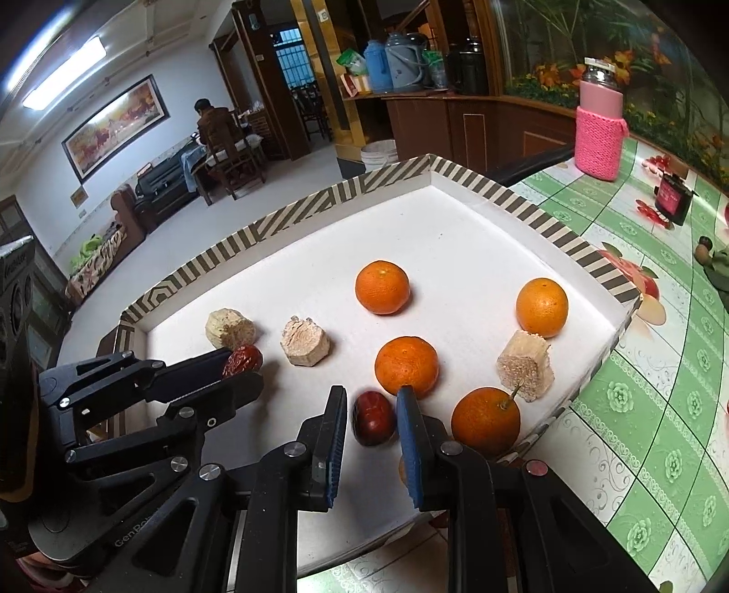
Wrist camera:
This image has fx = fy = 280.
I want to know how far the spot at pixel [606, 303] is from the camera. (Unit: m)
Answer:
0.138 m, roughly.
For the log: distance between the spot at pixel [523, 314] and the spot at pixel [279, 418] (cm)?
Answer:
About 14.8 cm, straight-line.
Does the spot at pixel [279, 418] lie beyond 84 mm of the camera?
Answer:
yes
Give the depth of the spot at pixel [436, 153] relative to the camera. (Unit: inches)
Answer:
I'd say 48.1 in.
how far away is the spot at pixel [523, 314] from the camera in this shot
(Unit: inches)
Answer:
Somewhere near 5.5 in.
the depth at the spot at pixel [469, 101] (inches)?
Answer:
36.0 in from the camera.
